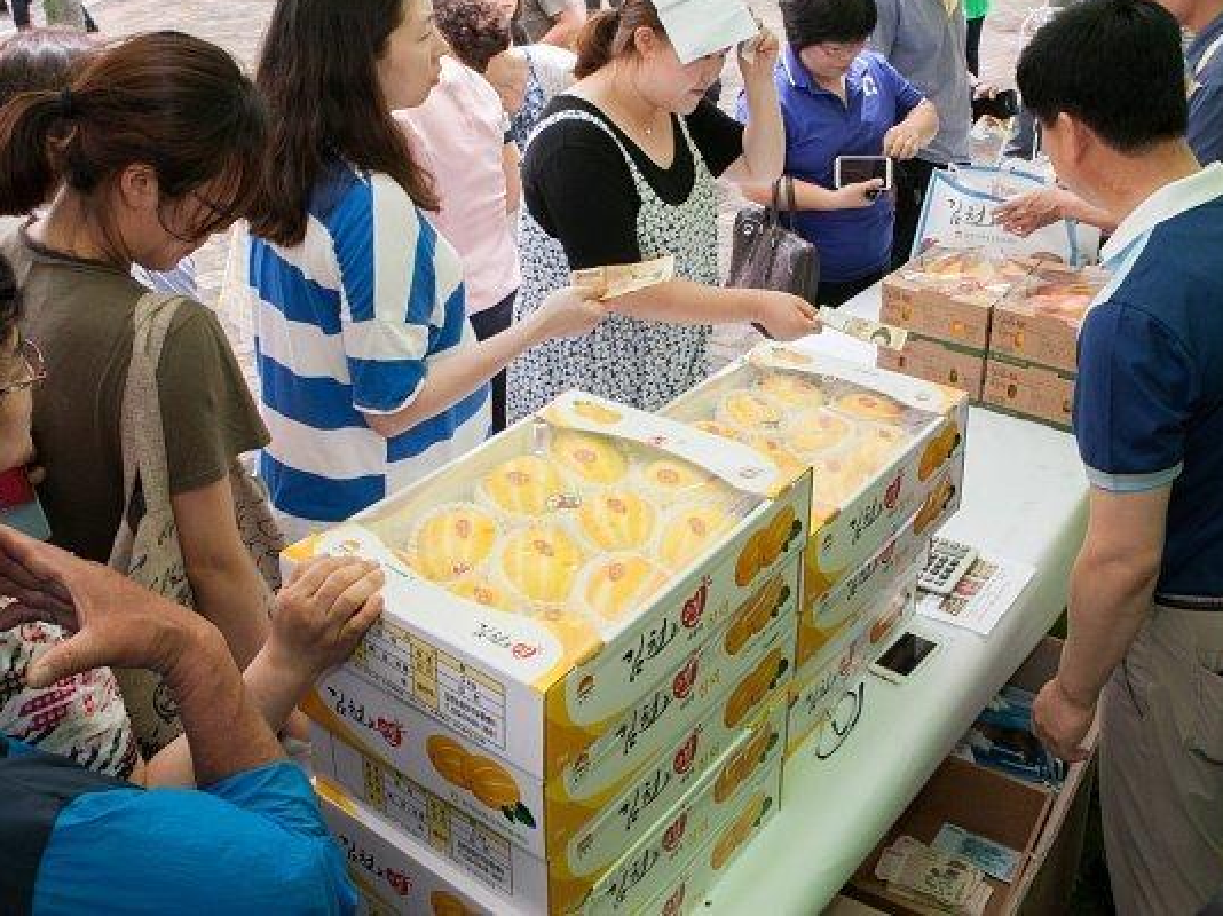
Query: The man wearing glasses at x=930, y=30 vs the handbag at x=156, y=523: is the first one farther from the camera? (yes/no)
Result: Yes.
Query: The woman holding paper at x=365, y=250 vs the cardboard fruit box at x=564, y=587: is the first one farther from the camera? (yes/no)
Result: Yes.
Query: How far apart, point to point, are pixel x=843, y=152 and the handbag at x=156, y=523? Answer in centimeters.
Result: Straight line: 181.4 cm.
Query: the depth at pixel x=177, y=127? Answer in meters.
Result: Roughly 1.440 m.
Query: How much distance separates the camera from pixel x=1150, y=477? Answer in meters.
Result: Looks like 1.572 m.
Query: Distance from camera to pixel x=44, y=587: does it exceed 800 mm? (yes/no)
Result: Yes.
